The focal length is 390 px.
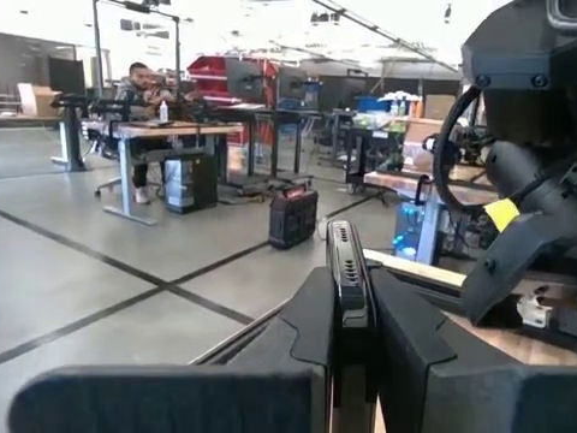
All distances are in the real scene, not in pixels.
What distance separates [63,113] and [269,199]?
94.16 inches

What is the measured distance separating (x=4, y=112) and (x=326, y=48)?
3623mm

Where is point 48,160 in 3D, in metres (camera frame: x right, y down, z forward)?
(-3.114, -0.727, 5.269)

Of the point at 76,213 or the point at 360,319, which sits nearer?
the point at 360,319

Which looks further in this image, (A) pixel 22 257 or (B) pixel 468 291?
(A) pixel 22 257

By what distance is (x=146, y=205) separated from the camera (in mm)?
4137

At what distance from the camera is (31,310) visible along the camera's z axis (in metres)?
2.12

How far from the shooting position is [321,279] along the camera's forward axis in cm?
9.6

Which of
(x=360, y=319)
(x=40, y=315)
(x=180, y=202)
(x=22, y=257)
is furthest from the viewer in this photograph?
(x=180, y=202)

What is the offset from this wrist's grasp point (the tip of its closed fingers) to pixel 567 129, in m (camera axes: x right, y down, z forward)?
(0.125, -0.065, 0.079)

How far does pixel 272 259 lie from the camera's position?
2.98 m

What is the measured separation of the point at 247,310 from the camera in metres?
2.24

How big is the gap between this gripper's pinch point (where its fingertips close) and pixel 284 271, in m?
2.69

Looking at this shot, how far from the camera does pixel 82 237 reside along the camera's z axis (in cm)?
318.9

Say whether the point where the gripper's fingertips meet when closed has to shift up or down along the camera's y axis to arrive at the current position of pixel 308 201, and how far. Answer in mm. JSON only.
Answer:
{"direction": "up", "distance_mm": 147}

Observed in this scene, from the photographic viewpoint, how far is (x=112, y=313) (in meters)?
2.14

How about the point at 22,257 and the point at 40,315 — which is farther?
the point at 22,257

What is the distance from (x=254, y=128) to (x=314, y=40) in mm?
1353

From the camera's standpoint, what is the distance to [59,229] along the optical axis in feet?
10.95

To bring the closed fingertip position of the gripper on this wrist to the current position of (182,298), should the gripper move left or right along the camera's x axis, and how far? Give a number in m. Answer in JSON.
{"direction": "left", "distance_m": 0.639}

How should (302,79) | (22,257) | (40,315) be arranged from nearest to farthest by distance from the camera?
(40,315) → (22,257) → (302,79)

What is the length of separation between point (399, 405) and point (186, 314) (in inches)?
87.90

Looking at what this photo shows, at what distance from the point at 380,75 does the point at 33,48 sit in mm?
4045

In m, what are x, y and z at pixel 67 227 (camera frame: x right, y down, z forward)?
(-1.844, 0.097, 3.382)

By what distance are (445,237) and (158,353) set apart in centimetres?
184.4

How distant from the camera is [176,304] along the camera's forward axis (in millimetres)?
2268

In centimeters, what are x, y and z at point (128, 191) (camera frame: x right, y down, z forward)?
(-148.2, -22.8, 371.7)
